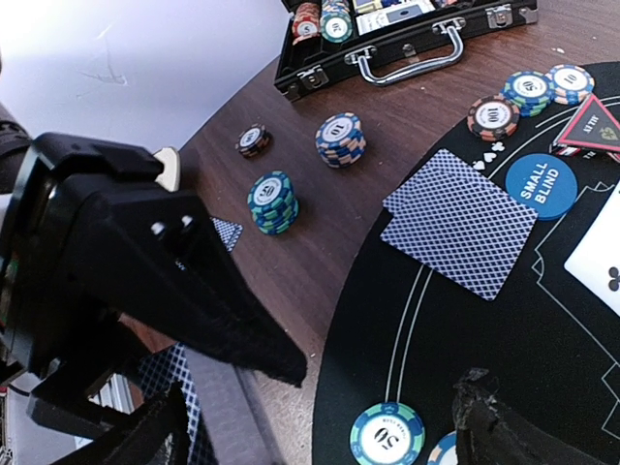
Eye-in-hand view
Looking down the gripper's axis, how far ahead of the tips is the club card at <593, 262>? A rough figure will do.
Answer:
6 centimetres.
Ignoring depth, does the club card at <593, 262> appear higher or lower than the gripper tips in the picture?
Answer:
Higher.
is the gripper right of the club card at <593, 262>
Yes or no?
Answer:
No.
